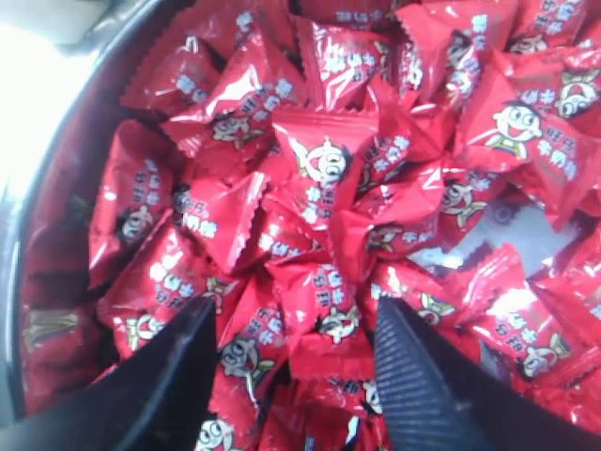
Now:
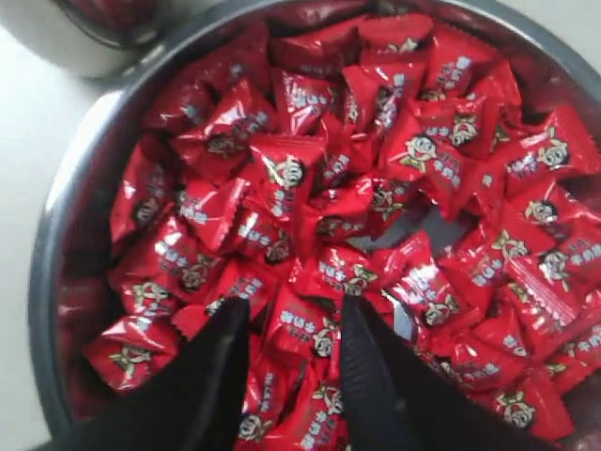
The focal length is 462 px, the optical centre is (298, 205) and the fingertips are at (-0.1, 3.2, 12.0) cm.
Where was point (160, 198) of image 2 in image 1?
[153, 205]
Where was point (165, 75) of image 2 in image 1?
[149, 31]
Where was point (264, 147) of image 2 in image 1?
[292, 127]
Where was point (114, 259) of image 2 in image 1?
[97, 288]
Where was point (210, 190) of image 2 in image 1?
[220, 190]
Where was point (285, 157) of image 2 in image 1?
[321, 140]
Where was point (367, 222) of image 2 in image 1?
[438, 230]
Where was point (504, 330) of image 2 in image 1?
out of view
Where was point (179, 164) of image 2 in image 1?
[180, 158]
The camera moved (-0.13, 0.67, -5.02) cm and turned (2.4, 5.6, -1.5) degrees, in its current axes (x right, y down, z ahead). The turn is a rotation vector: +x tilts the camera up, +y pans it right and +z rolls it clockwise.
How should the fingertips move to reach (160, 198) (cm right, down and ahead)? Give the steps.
Match in image 1: (153, 205)
Lens distortion: small
Without the rotation = (153, 205) rotated by (-2.4, -5.6, 1.5) degrees = (101, 220)
Shift in x = 101 - 160 = -59 px
Pixels from centre = 101 - 298 = -197 px
Depth = (focal length × move right - pixels from centre × move ahead) / shift = (462 × (-0.13) - (-197) × (-5.02)) / (-59) = (-60.06 - 988.94) / (-59) = -1049 / (-59) = 17.8 cm
Right of the camera = (x - centre x) × depth / focal length = (160 - 298) × 17.8 / 462 = -5.3 cm
Down from the camera = (y - centre y) × depth / focal length = (198 - 205) × 17.8 / 462 = -0.3 cm
From the fingertips = (right, down, depth) - fingertips = (-5.3, -0.3, 17.8) - (-0.1, 3.2, 12.0) = (-5.2, -3.5, 5.8) cm
Between the fingers? no
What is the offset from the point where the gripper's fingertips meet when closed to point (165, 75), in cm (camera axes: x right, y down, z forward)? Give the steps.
Match in image 1: (149, 31)
Lens distortion: small
Without the rotation = (149, 31) rotated by (-2.4, -5.6, 1.5) degrees = (105, 42)
Shift in x = 105 - 165 = -60 px
Pixels from centre = 105 - 298 = -193 px
Depth = (focal length × move right - pixels from centre × move ahead) / shift = (462 × (-0.13) - (-193) × (-5.02)) / (-60) = (-60.06 - 968.86) / (-60) = -1028.92 / (-60) = 17.1 cm
Right of the camera = (x - centre x) × depth / focal length = (165 - 298) × 17.1 / 462 = -4.9 cm
Down from the camera = (y - centre y) × depth / focal length = (75 - 205) × 17.1 / 462 = -4.8 cm
From the fingertips = (right, down, depth) - fingertips = (-4.9, -4.8, 17.1) - (-0.1, 3.2, 12.0) = (-4.8, -8.0, 5.1) cm
Between the fingers? no
